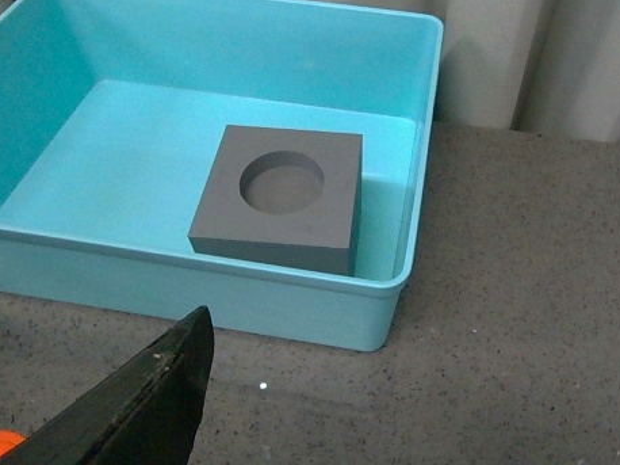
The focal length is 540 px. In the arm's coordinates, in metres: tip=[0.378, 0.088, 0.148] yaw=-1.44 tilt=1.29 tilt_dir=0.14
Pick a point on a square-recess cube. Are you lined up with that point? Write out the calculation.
Square-recess cube: pixel (280, 197)
Going straight down, the gripper lands: below the image
Offset right in the image ≈ -0.068 m
Offset up in the image ≈ 0.177 m
Image right, in the arm's axes = (cos(yaw), sin(yaw)) = (cos(-1.44), sin(-1.44)) = (0.130, -0.991)
Image up, in the arm's axes = (-sin(yaw), cos(yaw)) = (0.991, 0.130)
Move = offset right × image right + offset up × image up = -0.068 × (0.130, -0.991) + 0.177 × (0.991, 0.130) = (0.167, 0.090) m
Target = tip + move = (0.378, 0.088) + (0.167, 0.090) = (0.545, 0.178) m
Distance to move = √(0.167² + 0.090²) = 0.190 m
Lined up (within 0.02 m)? 0.190 ≥ 0.02, so no
